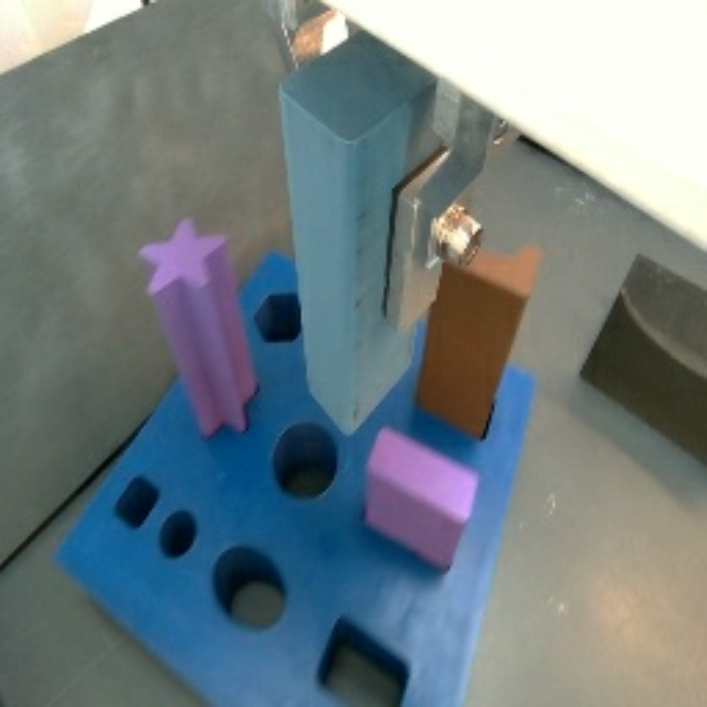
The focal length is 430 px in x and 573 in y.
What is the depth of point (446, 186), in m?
0.12
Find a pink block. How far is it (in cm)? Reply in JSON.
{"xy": [418, 498], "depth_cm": 21.4}
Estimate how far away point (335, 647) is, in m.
0.26
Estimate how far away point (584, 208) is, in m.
0.49
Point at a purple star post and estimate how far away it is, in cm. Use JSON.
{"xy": [191, 285], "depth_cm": 21.7}
